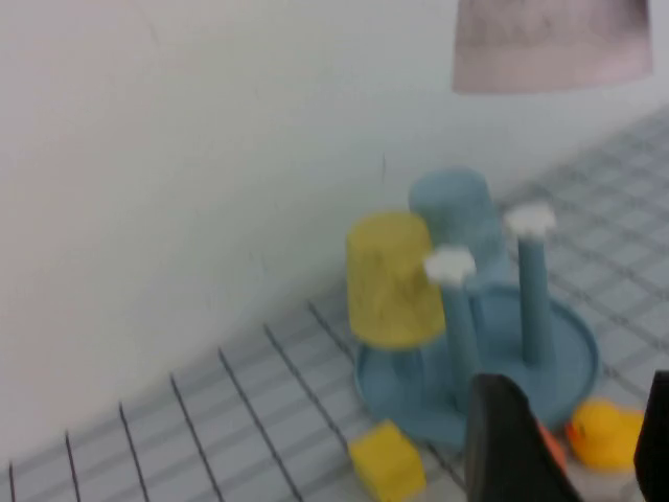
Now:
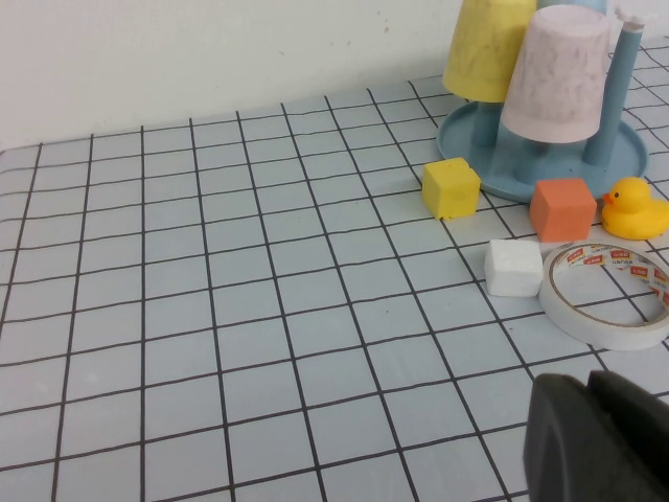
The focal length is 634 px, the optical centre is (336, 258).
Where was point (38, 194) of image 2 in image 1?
out of view
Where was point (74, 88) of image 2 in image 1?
out of view
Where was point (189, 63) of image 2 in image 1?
[45, 374]
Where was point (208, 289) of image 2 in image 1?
out of view
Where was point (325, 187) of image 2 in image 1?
[239, 491]
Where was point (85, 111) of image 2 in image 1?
out of view
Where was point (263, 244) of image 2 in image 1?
out of view
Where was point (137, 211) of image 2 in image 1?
out of view
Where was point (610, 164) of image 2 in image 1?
[556, 357]
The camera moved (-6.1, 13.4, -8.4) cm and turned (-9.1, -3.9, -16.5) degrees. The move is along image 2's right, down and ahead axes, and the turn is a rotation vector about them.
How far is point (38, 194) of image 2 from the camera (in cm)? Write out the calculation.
In image 1: out of view, so can't triangulate
Depth by eye ≈ 55.2 cm
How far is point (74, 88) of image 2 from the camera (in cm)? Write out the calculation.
In image 1: out of view, so can't triangulate
Depth by eye ≈ 59.6 cm
